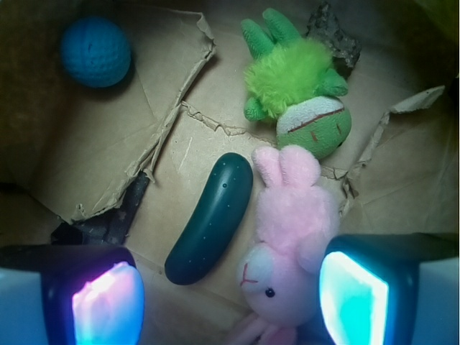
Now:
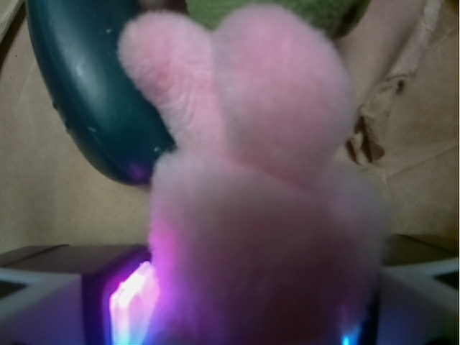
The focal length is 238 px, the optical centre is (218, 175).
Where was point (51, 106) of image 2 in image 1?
[199, 169]
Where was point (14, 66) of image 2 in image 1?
[177, 147]
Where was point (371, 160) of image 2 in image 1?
[354, 197]
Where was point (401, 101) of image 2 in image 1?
[365, 171]
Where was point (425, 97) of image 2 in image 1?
[377, 168]
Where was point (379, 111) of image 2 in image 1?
[354, 176]
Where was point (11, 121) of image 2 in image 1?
[174, 175]
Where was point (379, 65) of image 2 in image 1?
[356, 154]
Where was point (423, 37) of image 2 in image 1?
[372, 146]
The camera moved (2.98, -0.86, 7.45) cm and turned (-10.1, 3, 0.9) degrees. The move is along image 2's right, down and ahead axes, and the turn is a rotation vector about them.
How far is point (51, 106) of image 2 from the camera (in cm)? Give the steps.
Match in image 1: (199, 169)
Lens distortion: too large to triangulate
Estimated depth ≈ 6.7 cm
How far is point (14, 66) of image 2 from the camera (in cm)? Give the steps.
Match in image 1: (177, 147)
Lens distortion: too large to triangulate
Estimated depth ≈ 6.7 cm
